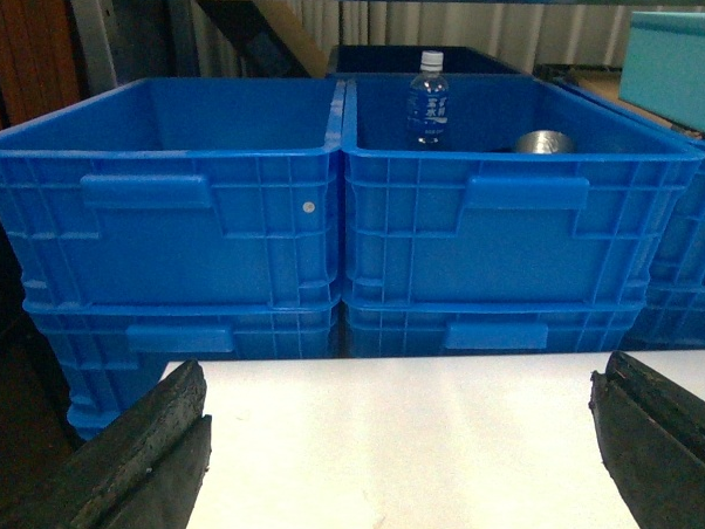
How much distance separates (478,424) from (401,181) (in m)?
0.22

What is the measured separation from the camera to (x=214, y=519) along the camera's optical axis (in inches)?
13.28

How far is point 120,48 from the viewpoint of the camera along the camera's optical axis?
812 mm

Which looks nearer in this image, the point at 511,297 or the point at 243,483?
the point at 243,483

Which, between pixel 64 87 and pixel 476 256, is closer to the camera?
pixel 476 256

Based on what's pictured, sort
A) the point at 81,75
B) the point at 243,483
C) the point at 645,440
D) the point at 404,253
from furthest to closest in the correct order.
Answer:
1. the point at 81,75
2. the point at 404,253
3. the point at 243,483
4. the point at 645,440

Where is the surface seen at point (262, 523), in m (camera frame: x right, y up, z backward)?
(-0.064, -0.185, -0.334)

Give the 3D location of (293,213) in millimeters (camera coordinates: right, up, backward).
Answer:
(-51, 44, -417)

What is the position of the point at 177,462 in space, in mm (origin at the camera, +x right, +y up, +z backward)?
(-33, -38, -90)

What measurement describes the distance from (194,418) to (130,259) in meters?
0.39

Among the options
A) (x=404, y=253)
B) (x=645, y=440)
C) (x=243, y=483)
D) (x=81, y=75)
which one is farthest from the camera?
(x=81, y=75)

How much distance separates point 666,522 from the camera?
0.08 metres

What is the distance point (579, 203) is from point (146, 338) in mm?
425

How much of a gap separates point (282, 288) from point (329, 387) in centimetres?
10.5

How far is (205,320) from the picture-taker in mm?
471

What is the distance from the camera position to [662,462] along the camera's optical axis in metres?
0.08

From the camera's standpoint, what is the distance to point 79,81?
0.78 meters

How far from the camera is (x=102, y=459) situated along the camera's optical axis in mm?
75

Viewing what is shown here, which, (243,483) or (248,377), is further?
(248,377)

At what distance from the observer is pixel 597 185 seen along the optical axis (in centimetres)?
40.8

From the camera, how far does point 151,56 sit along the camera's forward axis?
0.93 m

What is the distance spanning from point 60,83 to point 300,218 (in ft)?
2.02

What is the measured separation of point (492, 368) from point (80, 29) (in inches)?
28.99
